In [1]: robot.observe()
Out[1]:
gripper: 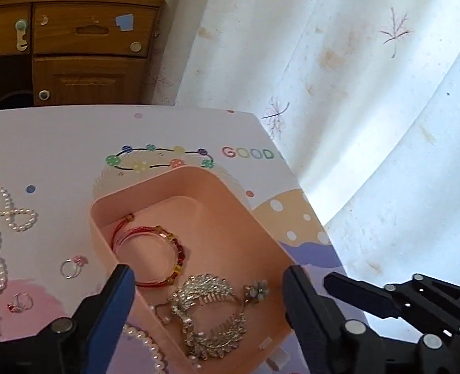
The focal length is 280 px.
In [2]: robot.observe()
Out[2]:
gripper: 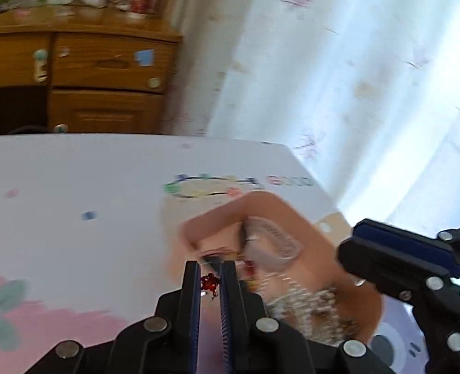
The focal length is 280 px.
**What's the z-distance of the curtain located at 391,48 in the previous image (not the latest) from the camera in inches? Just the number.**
10.8

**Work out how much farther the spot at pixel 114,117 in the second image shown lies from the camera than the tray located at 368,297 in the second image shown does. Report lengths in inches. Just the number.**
20.6

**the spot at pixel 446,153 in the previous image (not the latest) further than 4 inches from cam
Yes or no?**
Yes.

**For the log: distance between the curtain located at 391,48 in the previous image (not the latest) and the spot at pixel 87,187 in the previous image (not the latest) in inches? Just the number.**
15.1

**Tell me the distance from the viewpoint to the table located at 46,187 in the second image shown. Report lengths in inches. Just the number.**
9.7

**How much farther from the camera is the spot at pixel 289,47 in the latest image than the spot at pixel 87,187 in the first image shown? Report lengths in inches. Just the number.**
7.0

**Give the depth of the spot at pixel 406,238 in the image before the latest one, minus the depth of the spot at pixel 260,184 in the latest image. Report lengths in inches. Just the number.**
-5.4

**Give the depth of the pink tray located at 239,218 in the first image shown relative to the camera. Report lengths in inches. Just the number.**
10.6

